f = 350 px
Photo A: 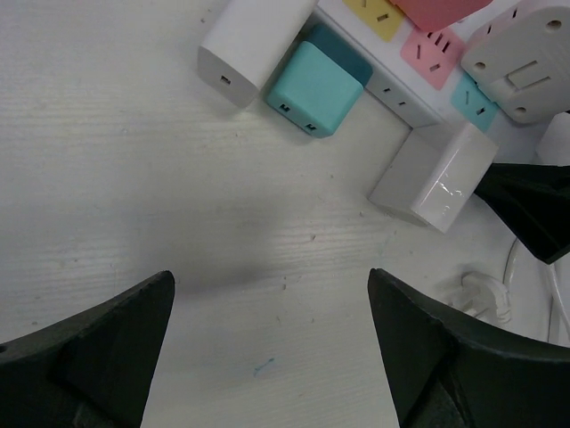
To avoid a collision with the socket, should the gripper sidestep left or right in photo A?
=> left
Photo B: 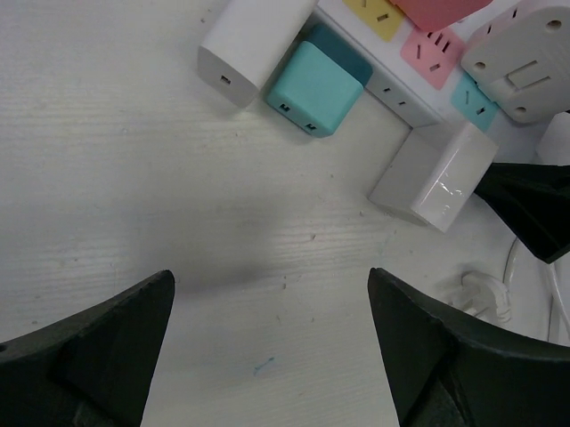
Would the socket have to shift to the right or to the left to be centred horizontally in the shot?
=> left
